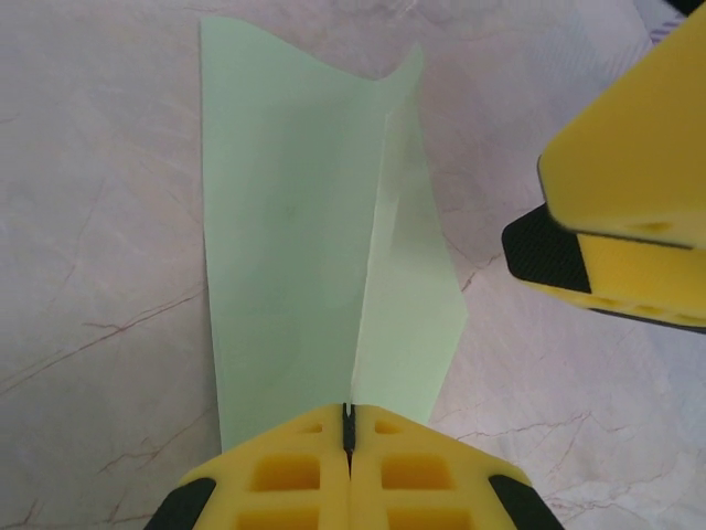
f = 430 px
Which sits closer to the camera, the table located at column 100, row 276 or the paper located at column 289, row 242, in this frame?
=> the table
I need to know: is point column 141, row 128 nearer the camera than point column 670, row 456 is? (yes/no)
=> yes
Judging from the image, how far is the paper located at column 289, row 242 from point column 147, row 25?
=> approx. 76 millimeters
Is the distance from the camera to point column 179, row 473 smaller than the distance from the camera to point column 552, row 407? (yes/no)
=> yes
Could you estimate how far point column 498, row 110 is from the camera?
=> approx. 230 millimeters
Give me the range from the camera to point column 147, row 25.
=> approx. 127 millimeters
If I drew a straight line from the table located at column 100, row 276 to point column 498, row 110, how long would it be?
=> approx. 208 millimeters
